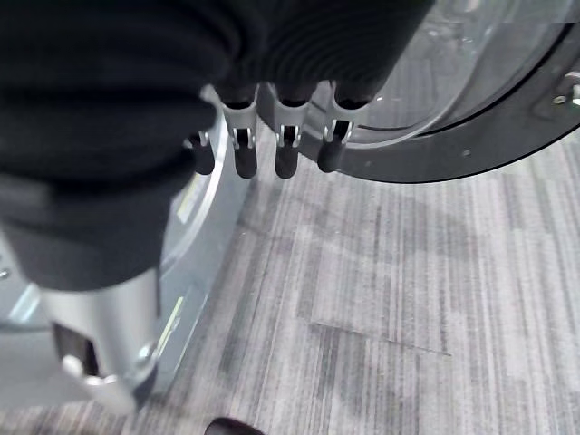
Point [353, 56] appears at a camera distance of 6 centimetres.
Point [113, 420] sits 39 centimetres from the camera.
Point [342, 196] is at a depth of 52 centimetres.
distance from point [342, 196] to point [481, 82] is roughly 32 centimetres
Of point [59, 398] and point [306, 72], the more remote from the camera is point [59, 398].
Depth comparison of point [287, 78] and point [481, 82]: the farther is point [481, 82].
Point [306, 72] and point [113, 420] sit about 50 centimetres from each other.
